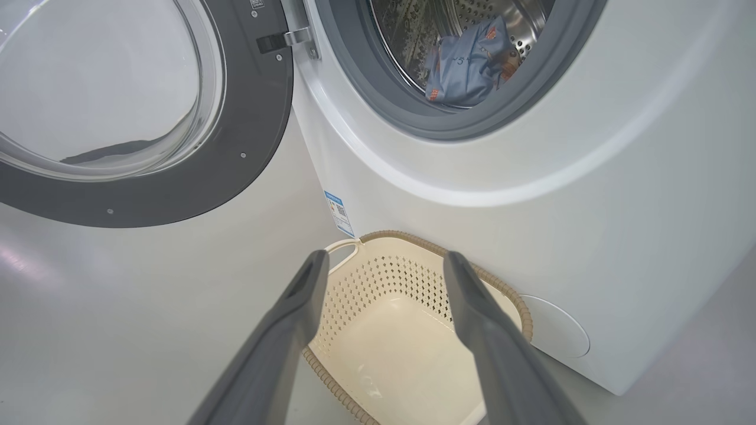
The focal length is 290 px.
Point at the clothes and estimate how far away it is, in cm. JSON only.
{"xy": [466, 65], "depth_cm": 34.8}
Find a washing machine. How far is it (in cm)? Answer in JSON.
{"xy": [531, 206], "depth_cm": 26.6}
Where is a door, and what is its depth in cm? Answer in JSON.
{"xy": [177, 177], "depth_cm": 41.5}
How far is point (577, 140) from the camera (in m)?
0.22
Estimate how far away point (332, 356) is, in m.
0.45
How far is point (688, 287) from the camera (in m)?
0.20
